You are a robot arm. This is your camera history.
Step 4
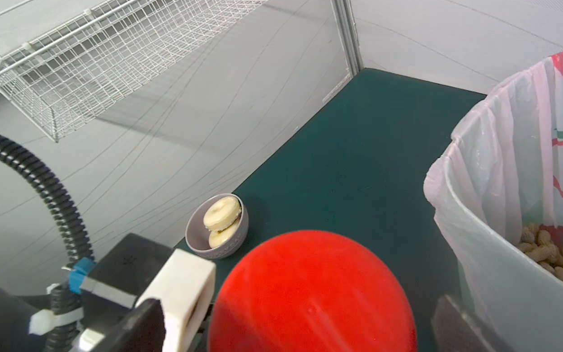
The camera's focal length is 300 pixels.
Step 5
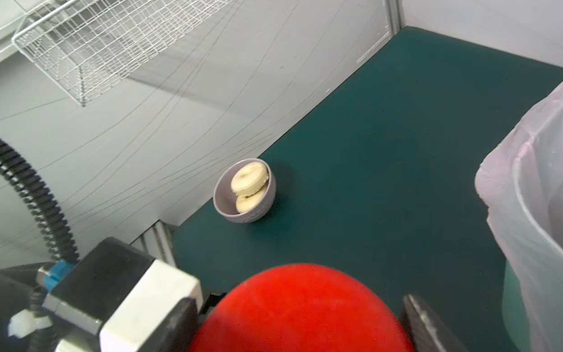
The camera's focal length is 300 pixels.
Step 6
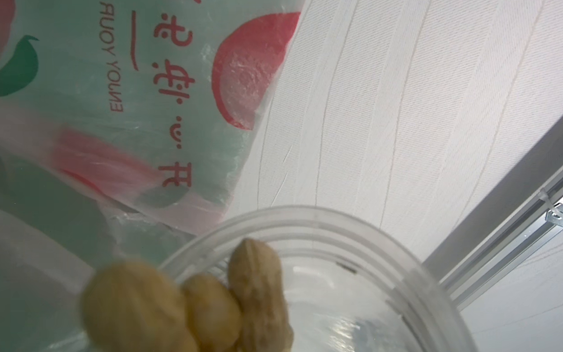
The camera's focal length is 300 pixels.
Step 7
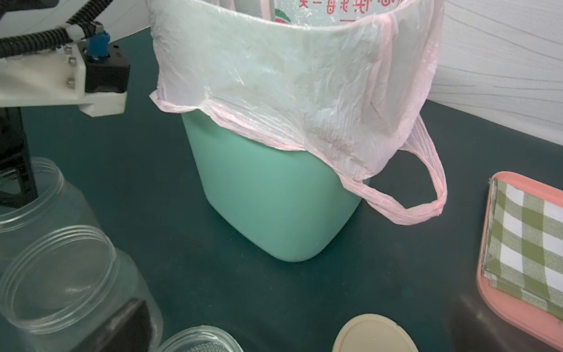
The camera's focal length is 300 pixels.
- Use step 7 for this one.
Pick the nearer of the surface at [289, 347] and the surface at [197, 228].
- The surface at [289, 347] is closer.
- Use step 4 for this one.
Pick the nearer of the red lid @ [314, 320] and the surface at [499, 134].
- It's the red lid @ [314, 320].
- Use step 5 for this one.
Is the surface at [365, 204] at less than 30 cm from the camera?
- no
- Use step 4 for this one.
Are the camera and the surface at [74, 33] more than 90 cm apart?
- no
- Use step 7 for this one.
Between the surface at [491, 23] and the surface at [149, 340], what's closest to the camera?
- It looks like the surface at [149, 340] is nearer.
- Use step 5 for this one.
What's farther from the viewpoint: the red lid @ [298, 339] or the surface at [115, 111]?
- I think the surface at [115, 111].
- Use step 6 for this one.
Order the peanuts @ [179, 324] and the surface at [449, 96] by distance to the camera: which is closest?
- It's the peanuts @ [179, 324].
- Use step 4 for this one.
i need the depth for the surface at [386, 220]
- Estimated at 51.8 cm.
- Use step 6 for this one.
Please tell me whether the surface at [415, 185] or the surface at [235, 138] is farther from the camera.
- The farther one is the surface at [415, 185].
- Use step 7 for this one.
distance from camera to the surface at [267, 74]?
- About 17.8 cm.
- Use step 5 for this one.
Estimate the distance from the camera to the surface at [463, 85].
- Approximately 57.0 cm.
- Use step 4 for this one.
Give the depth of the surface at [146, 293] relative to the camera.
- It's 13.2 cm away.
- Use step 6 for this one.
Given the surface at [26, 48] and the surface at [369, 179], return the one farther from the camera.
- The surface at [369, 179], by depth.
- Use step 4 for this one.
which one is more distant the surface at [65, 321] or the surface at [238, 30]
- I'd go with the surface at [238, 30].
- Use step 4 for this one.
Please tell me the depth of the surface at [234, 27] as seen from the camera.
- 61.5 cm.
